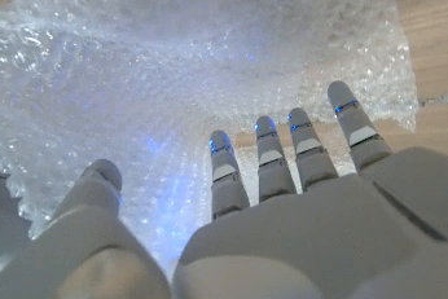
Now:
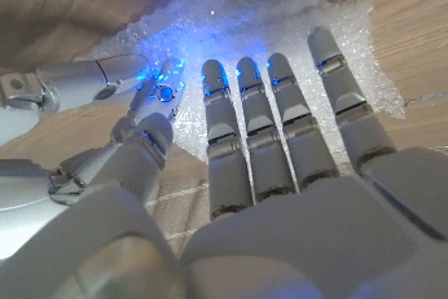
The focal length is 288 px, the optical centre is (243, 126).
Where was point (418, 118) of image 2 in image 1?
[431, 124]
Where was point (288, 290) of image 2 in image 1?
moved
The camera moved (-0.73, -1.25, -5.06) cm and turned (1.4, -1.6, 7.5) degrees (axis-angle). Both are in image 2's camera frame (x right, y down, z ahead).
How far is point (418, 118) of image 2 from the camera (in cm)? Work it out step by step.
Match in image 1: (431, 124)
Lens distortion: small
With the camera's turn undone = (431, 124) rotated by (-1.4, 1.6, -7.5) degrees = (441, 106)
Parallax in x = 441 - 418 = 23 px
Pixels from centre = 441 - 243 = 198 px
Depth = (focal length * move right - pixels from centre * move ahead) / parallax = (288 * (-0.73) - 198 * (-5.06)) / 23 = (-210.24 - (-1001.88)) / 23 = 791.64 / 23 = 34.4 cm
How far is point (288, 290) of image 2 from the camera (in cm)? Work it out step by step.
Match in image 1: it moved, so can't triangulate
Depth ≈ 5.3 cm
